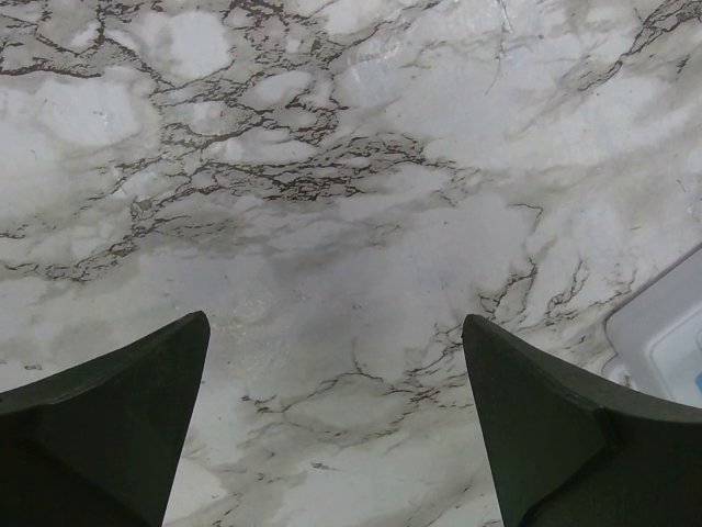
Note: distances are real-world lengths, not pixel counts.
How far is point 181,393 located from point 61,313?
8.3cm

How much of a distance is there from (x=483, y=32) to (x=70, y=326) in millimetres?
202

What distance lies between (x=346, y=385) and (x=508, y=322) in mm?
84

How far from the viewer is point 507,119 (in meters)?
0.177

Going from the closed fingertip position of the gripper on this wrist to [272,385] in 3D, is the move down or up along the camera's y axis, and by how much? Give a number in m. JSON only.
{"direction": "down", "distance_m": 0.035}

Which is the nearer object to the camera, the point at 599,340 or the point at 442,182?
the point at 442,182

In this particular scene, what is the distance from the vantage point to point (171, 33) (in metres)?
0.148

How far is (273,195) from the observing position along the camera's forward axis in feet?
0.561

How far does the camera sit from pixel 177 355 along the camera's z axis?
0.402 ft

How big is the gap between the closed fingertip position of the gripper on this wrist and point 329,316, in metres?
0.043

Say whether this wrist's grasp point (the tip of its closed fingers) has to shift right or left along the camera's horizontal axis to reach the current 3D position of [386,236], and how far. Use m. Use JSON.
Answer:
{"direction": "right", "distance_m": 0.020}

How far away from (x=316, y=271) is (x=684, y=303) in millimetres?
167

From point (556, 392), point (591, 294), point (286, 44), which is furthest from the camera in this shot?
point (591, 294)

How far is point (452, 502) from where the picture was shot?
0.240 m

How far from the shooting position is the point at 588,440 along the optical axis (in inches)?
2.77

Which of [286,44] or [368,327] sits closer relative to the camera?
[286,44]

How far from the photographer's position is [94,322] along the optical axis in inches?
6.88

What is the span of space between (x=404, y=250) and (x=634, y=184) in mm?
112

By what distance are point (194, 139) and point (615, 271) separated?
201 millimetres

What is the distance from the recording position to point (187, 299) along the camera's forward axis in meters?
0.178

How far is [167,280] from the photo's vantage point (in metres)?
0.174

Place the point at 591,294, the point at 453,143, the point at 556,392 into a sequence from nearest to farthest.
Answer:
the point at 556,392, the point at 453,143, the point at 591,294

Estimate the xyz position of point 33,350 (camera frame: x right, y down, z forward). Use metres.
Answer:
(-0.131, 0.034, 0.174)

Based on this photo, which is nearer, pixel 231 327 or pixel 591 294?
pixel 231 327

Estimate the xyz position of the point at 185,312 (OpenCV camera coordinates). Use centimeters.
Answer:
(-7.1, 1.8, 18.0)

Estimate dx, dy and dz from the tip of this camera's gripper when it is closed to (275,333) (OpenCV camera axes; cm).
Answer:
(-2.8, 1.0, 4.0)

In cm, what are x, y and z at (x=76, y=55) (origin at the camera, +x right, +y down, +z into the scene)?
(-9.5, -7.3, 14.5)
